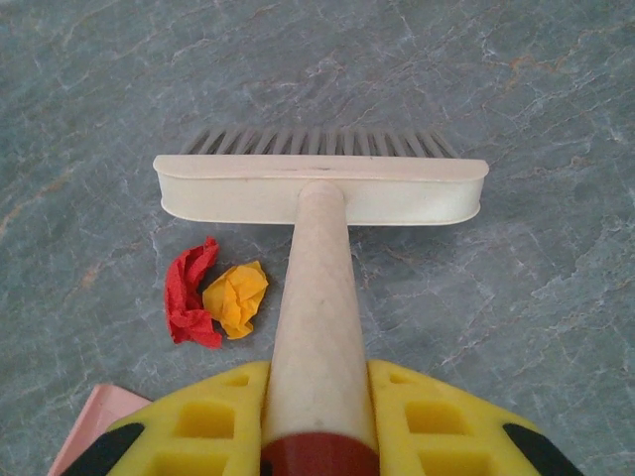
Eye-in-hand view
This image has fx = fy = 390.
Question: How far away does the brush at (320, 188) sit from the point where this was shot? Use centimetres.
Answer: Somewhere near 16.0 cm.

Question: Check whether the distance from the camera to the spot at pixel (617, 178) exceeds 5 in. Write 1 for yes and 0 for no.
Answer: 1

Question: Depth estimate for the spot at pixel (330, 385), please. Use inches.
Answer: Approximately 3.0 in.

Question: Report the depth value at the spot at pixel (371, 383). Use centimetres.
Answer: The depth is 8.2 cm.

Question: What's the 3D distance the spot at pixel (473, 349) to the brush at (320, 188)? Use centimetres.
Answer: Straight line: 14.5 cm.

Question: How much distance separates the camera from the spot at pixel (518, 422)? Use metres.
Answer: Its depth is about 0.067 m.

